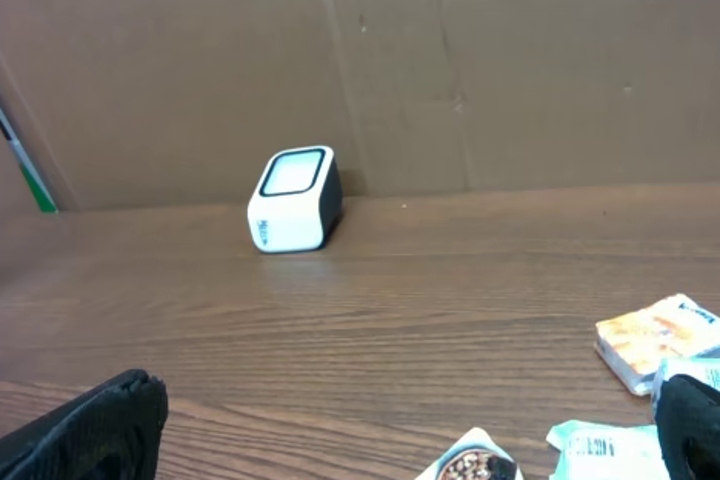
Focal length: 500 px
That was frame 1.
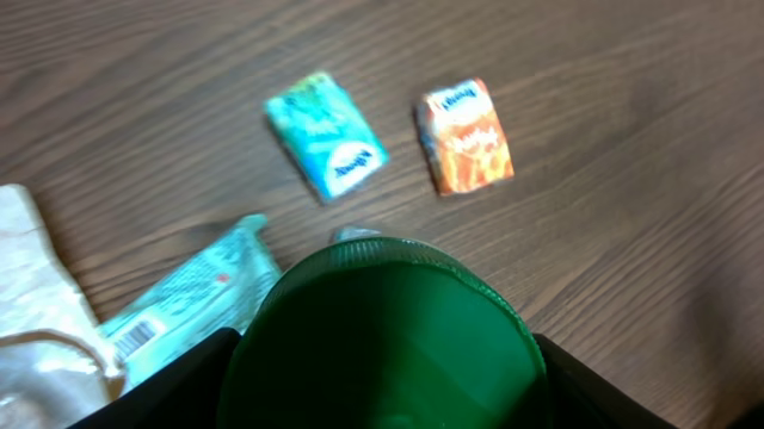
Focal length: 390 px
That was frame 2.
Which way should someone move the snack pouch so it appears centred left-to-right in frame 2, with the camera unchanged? right
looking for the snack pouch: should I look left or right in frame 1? right
